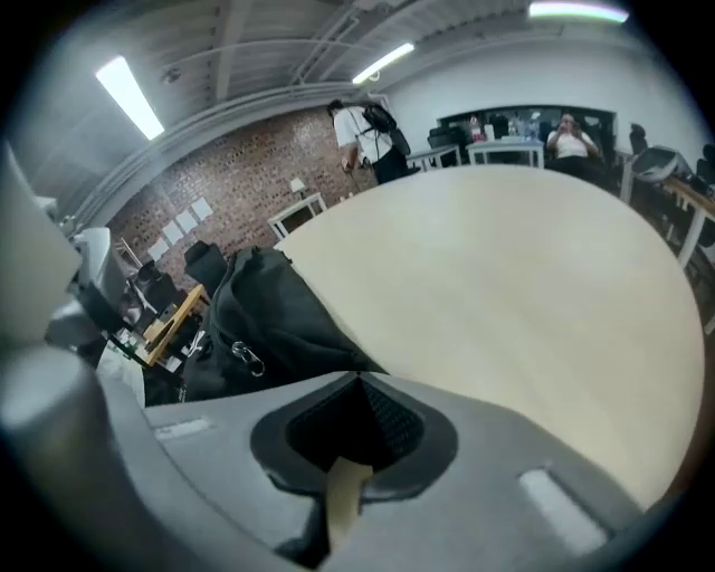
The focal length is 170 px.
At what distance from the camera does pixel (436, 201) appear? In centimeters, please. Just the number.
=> 35.5
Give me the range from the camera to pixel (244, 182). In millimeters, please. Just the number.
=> 2012
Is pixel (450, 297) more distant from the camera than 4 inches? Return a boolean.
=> True
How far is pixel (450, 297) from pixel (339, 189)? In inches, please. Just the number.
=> 140.4
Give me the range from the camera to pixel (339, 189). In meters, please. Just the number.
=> 3.074
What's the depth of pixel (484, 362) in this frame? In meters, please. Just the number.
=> 0.103
